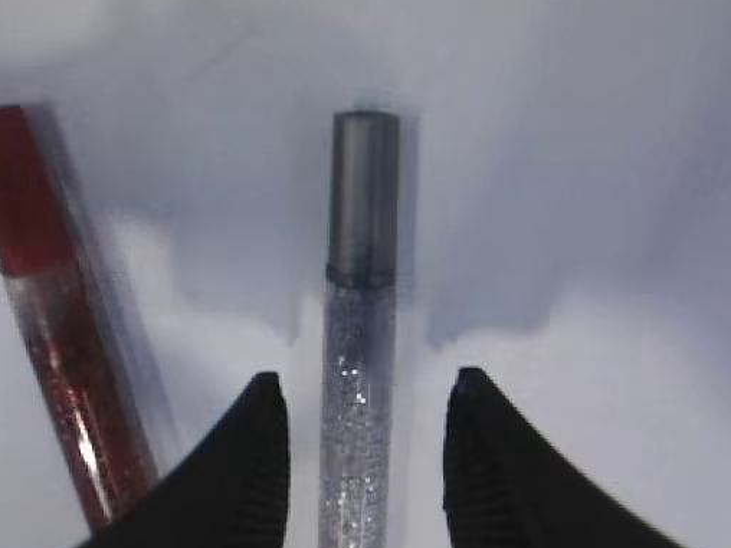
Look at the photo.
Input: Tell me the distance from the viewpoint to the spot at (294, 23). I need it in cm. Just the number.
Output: 13.6
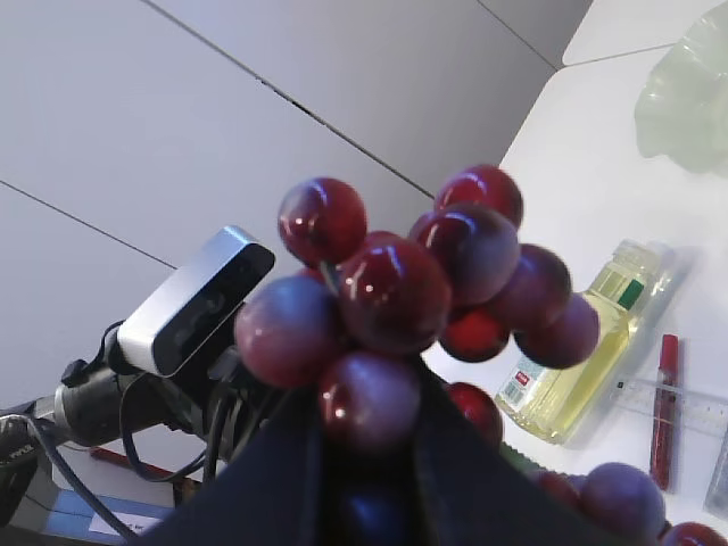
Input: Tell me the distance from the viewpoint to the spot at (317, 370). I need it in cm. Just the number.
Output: 9.4
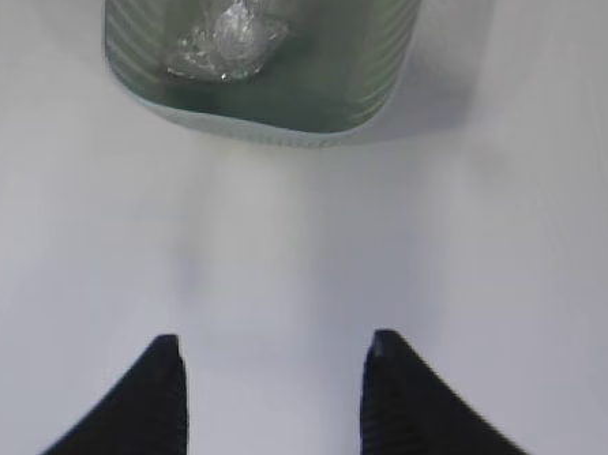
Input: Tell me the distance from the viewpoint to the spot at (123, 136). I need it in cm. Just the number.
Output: 40.9
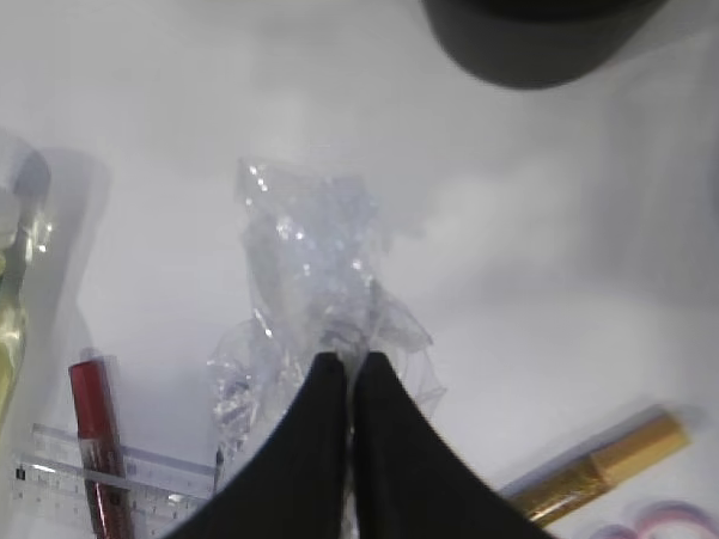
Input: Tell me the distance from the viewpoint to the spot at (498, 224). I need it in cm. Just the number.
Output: 22.2
